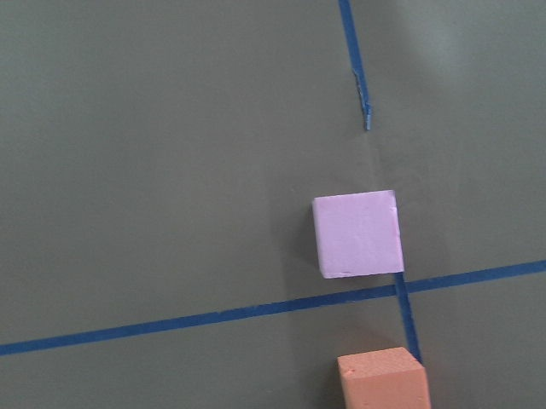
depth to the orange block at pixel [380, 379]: 0.295 m
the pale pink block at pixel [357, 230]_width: 0.062 m
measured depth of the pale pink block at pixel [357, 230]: 0.301 m
